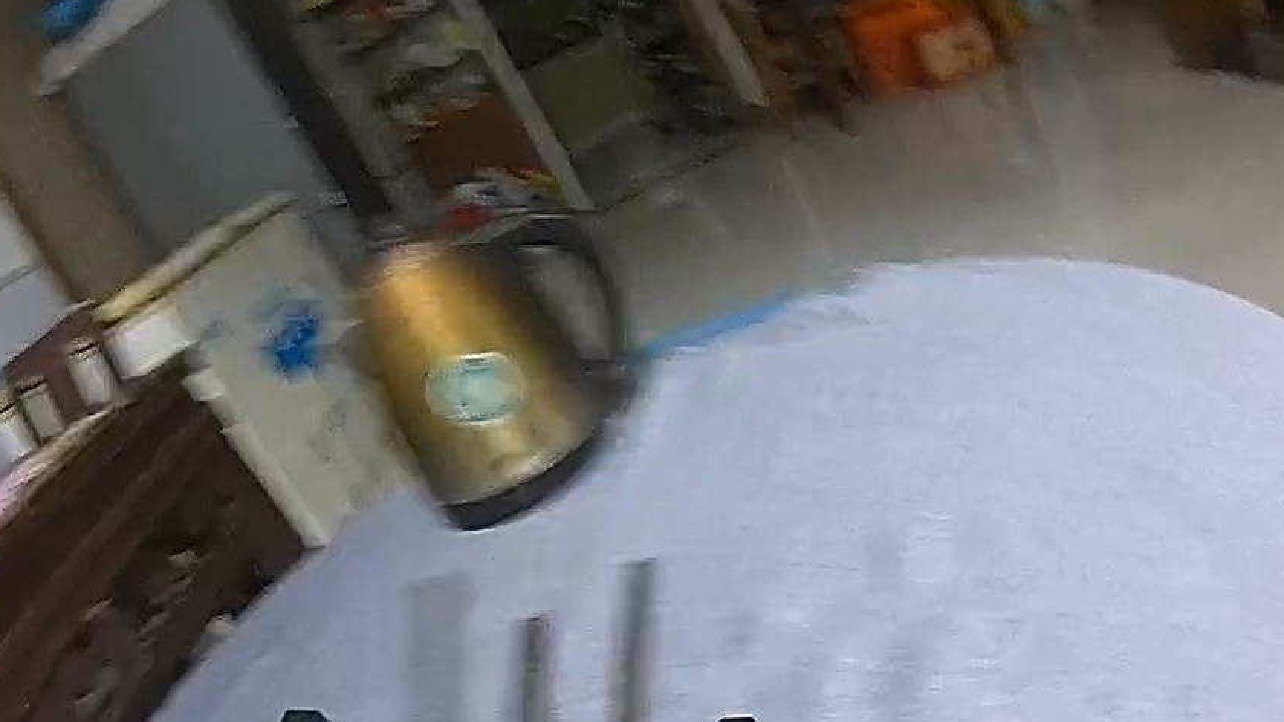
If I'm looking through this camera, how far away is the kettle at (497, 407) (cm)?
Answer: Maybe 66.3 cm.
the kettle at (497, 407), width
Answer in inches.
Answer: Looks like 8.0 in.
